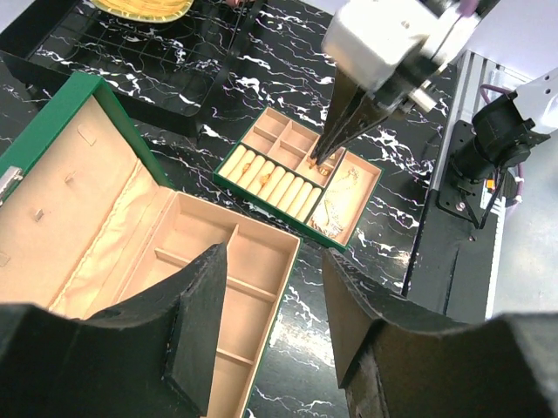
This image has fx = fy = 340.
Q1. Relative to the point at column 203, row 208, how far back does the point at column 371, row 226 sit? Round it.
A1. Approximately 8 centimeters

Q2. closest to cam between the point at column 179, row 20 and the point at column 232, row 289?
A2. The point at column 232, row 289

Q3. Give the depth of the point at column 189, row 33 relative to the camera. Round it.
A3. Approximately 61 centimeters

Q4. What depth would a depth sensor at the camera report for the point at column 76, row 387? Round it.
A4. Approximately 5 centimeters

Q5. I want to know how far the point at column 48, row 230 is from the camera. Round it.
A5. Approximately 28 centimeters

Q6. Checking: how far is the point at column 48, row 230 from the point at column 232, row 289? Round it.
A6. Approximately 22 centimeters

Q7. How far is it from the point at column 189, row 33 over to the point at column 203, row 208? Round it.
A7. Approximately 37 centimeters

